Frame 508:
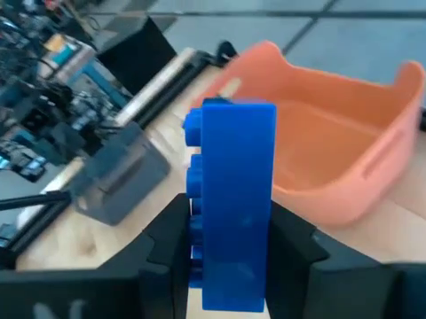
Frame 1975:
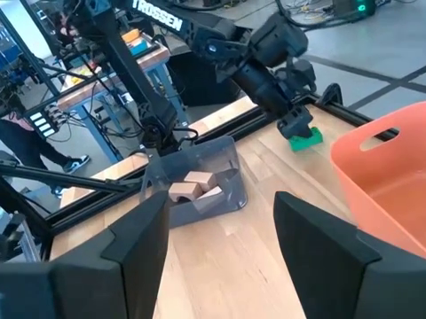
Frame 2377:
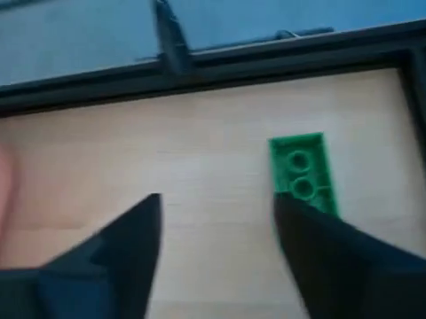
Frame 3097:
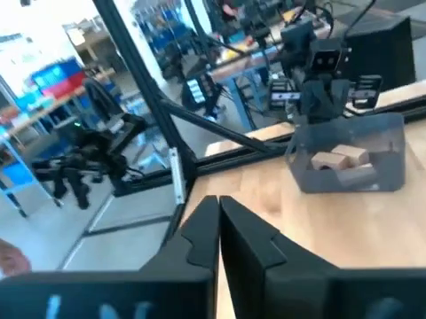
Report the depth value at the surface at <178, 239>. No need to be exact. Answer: 3 inches
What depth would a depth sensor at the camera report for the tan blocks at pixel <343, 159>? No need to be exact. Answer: 22 inches
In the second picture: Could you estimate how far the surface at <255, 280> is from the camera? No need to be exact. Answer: 16 inches
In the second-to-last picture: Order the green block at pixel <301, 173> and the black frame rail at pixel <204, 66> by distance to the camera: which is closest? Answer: The green block
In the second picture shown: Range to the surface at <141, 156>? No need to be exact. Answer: 31 inches
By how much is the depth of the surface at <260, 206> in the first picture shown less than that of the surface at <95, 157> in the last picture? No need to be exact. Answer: 27 inches
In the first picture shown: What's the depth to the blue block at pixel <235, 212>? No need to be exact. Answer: 3 inches
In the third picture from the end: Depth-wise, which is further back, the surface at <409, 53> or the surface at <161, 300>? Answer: The surface at <409, 53>
